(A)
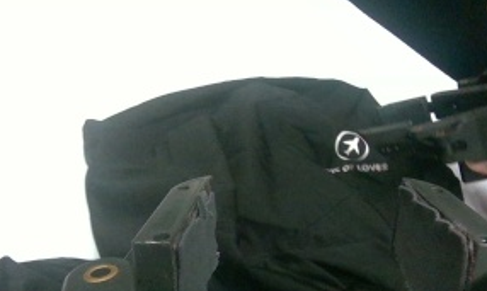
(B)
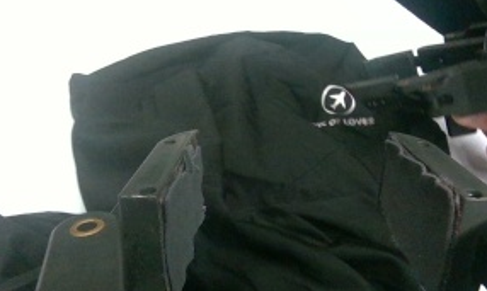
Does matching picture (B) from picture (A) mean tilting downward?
Yes.
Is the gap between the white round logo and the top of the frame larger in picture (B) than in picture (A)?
No.
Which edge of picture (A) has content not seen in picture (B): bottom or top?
Top.
